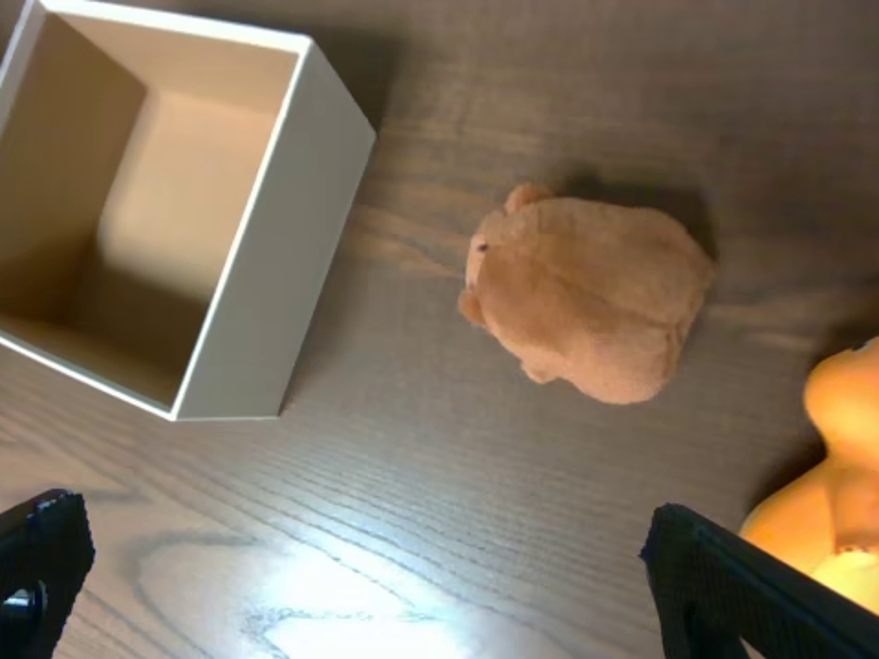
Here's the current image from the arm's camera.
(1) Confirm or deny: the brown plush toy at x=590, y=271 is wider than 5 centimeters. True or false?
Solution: true
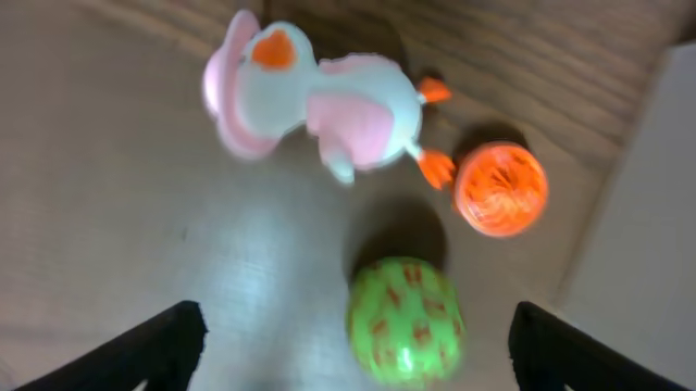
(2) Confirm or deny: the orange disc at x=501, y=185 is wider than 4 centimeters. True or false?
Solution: true
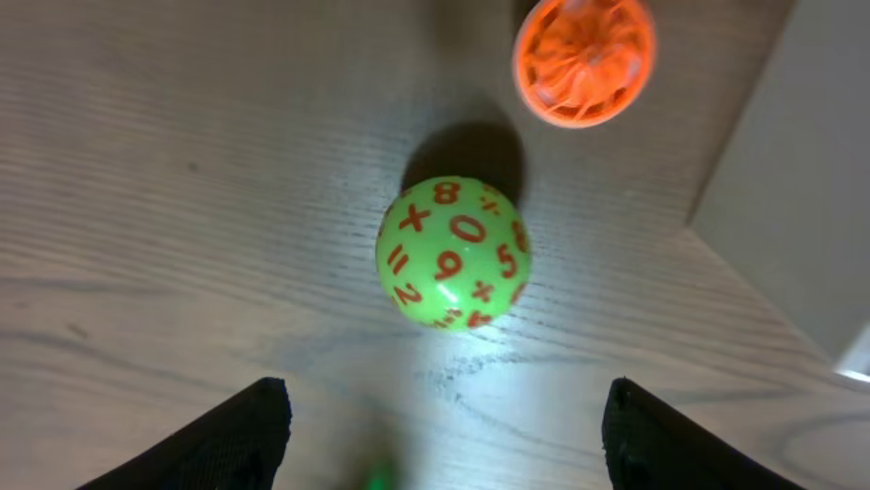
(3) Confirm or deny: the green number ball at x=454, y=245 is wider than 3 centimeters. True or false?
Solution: true
